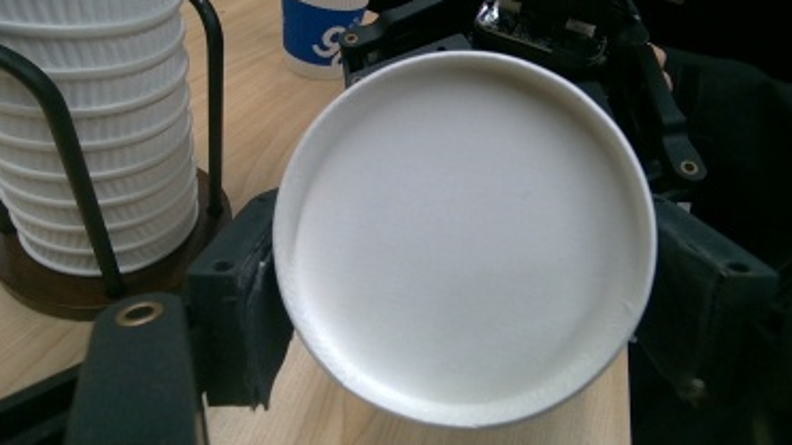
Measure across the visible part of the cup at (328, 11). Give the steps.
Physical span ≈ 6.6 cm
Endpoints: (284, 11), (363, 11)
Span in pixels = 363 - 284 = 79 px
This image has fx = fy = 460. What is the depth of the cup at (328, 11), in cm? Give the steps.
Depth = focal length * physical span / span in pixels = 460 * 6.6 / 79 = 38.4 cm
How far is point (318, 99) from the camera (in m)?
0.390
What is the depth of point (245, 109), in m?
0.353
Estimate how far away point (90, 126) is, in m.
0.163
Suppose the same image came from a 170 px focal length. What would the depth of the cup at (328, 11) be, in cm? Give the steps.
Depth = focal length * physical span / span in pixels = 170 * 6.6 / 79 = 14.2 cm
